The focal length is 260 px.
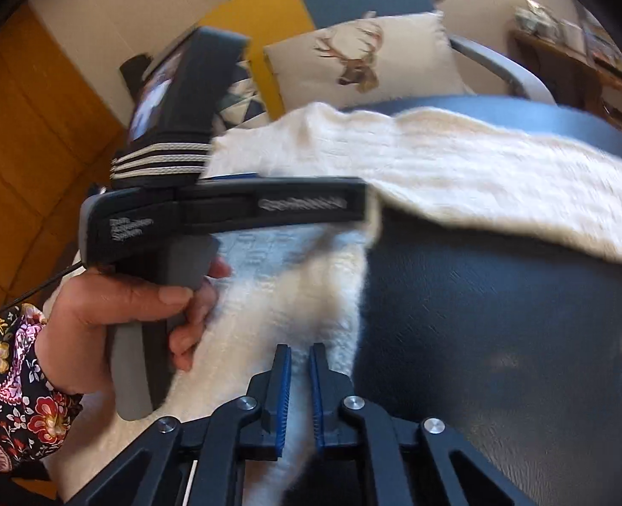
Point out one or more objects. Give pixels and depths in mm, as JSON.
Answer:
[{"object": "sweater", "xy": [455, 177], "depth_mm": 148}]

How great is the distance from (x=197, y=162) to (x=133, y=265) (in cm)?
5.4

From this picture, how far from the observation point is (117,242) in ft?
0.237

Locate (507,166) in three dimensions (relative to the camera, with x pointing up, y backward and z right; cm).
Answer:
(6.4, -13.6, 13.4)

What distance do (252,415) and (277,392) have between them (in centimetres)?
1.5

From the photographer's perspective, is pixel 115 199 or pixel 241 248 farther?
pixel 241 248

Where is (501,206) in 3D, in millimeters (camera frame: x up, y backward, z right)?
(30, -120, 109)

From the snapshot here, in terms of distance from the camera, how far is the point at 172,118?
0.079 meters

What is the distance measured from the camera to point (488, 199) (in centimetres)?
12.7

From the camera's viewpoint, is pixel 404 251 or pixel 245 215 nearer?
pixel 245 215

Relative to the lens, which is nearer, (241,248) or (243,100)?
(241,248)

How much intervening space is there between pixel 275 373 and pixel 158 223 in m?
0.072

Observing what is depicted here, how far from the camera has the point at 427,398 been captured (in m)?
0.089

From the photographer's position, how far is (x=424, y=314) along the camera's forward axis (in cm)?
11.4

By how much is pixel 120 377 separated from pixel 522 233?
9.20 inches

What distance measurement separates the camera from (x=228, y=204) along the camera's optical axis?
93 mm

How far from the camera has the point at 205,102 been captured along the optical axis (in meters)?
0.087

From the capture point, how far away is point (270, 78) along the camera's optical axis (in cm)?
70.7
